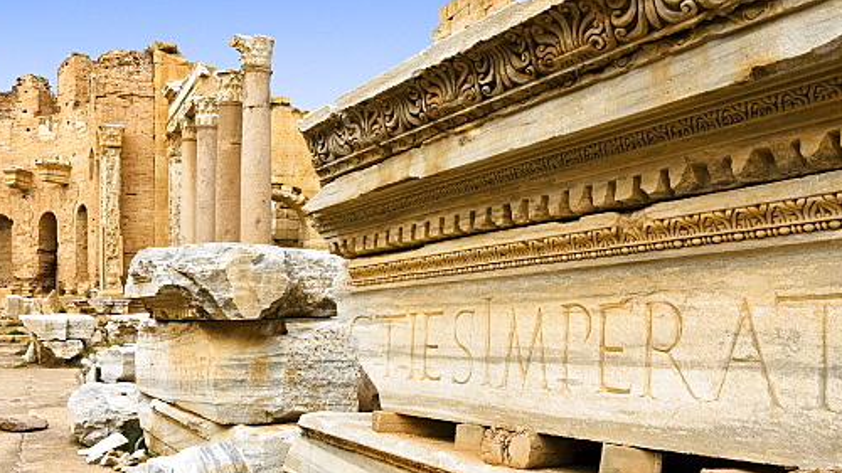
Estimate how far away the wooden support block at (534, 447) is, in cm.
225.6
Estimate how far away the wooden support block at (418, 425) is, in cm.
288.3
